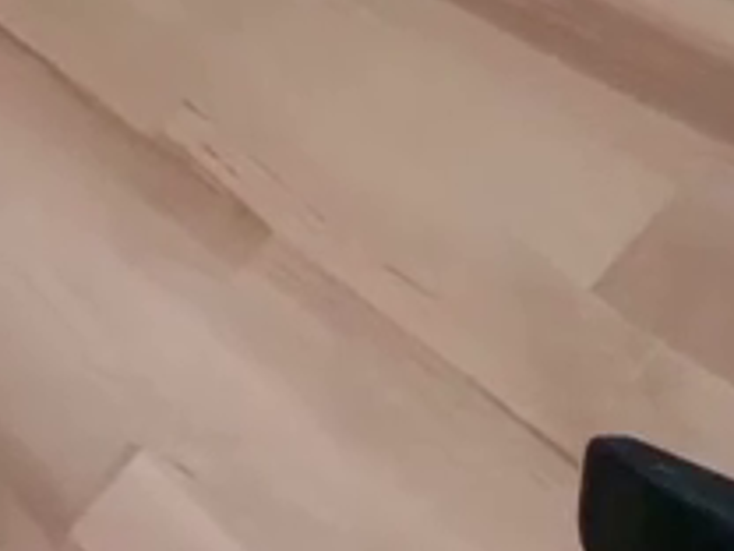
From the lens, point [319, 513] is about 384 mm away.
Point [464, 259] sits 409 mm from the camera.
The z-distance from the camera to point [389, 503] is 380 mm.
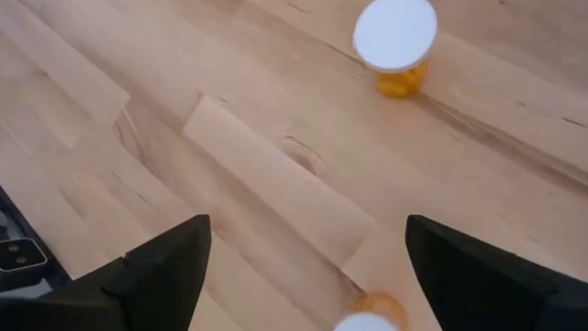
From the lens, point [76, 256] is about 335 mm away.
Point [85, 270] sits 329 mm from the camera.
The z-distance from the camera to point [101, 119] is 344 mm.
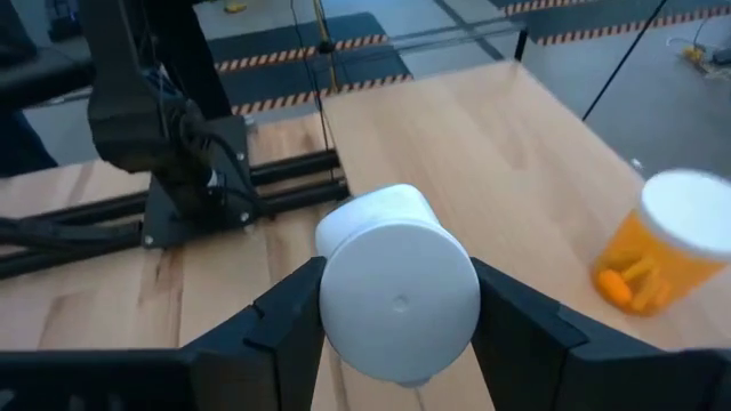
From the lens, point [473, 120] is about 313 mm away.
Point [728, 313] sits 191 mm from the camera.
The z-distance from the camera to point [432, 296] is 89 mm.
